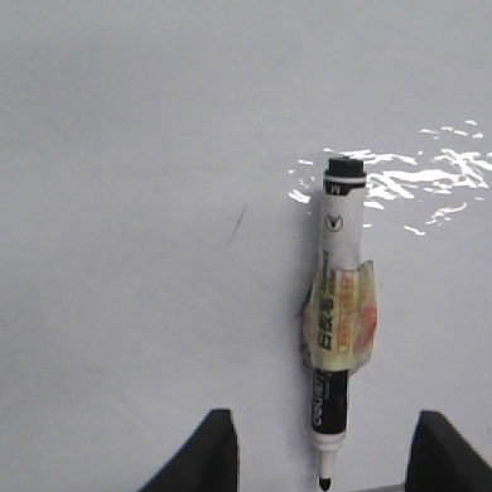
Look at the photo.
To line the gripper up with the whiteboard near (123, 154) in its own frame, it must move 3 cm up.
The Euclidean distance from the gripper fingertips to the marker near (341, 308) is 11 cm.
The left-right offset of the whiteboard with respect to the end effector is 7 cm to the left.
